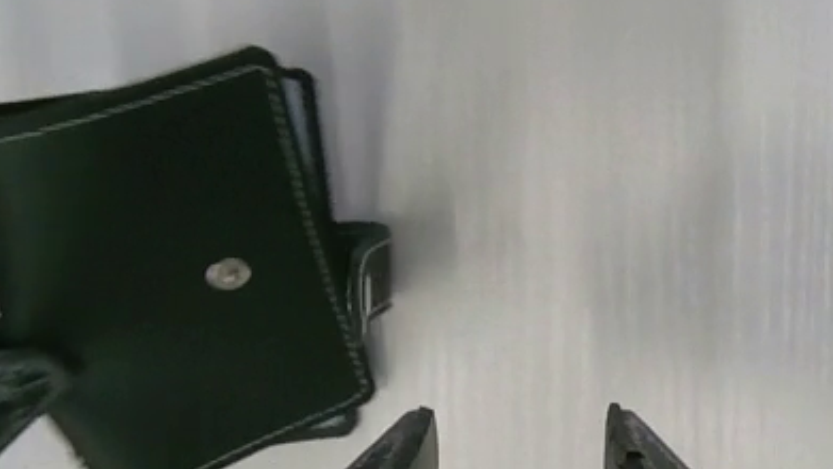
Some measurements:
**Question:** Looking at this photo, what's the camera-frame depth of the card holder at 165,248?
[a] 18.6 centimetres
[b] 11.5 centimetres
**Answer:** a

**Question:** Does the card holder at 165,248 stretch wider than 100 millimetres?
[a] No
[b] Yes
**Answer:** a

